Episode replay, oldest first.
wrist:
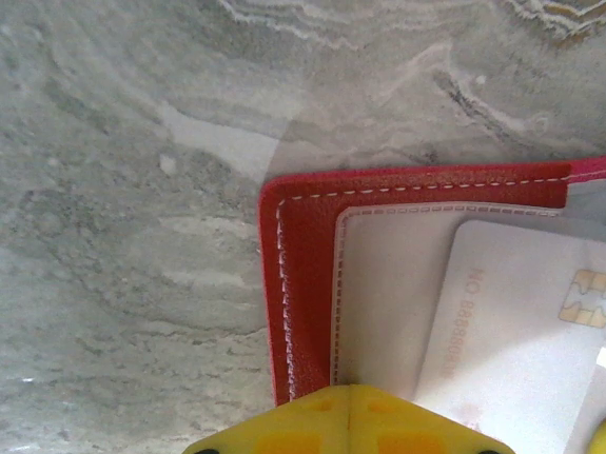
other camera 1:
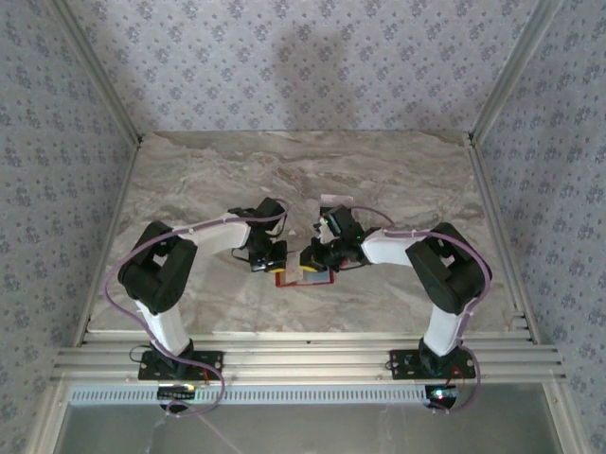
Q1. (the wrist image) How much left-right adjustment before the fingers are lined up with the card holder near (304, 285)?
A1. 0.8 centimeters to the left

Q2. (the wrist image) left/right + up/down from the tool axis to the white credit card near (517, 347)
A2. 3.6 centimeters to the right and 1.5 centimeters up

